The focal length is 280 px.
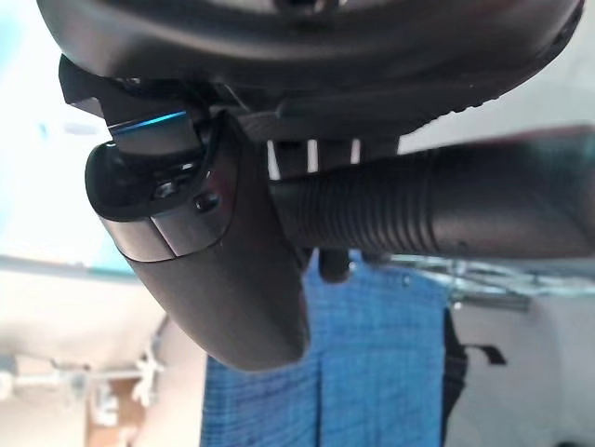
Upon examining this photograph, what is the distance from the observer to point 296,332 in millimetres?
86

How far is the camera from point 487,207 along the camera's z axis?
6.0cm

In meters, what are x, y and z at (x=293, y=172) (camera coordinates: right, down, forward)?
(-0.002, -0.029, 0.133)

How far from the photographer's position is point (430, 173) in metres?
0.07

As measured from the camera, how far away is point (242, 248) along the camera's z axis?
66 millimetres

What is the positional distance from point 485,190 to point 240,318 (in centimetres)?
6.6

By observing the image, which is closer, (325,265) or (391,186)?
(391,186)

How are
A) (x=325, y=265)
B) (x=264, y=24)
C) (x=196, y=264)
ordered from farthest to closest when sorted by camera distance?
(x=325, y=265) → (x=196, y=264) → (x=264, y=24)

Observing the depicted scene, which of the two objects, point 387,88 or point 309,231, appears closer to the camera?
point 387,88

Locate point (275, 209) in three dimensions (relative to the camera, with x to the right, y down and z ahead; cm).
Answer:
(-0.6, -0.7, 7.7)

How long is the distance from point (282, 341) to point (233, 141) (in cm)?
5.8

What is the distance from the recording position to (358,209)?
0.07 metres

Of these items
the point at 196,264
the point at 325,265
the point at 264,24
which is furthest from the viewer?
the point at 325,265

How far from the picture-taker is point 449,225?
6.5 cm

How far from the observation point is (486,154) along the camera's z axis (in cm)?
6.2

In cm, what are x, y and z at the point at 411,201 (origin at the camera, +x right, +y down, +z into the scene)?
(2.7, -0.7, 6.7)

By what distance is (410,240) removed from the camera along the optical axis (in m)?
0.07

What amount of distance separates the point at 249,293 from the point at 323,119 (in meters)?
0.05

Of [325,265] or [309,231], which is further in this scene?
[325,265]

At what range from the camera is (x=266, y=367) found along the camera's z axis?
0.09 metres

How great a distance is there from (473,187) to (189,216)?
6.1cm

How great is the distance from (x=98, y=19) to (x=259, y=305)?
6.4 cm

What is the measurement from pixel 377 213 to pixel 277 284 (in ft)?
0.11
